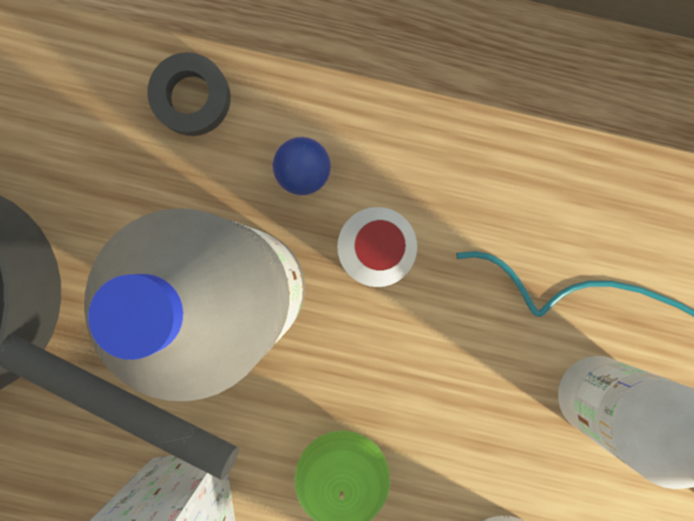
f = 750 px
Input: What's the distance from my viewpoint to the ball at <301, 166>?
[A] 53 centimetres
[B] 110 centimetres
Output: [A] 53 centimetres
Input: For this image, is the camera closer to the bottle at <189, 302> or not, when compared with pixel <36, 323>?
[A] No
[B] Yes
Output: [B] Yes
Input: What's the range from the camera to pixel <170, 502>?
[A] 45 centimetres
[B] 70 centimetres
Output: [A] 45 centimetres
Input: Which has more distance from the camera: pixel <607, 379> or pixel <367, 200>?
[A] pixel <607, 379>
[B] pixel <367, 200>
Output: [B] pixel <367, 200>
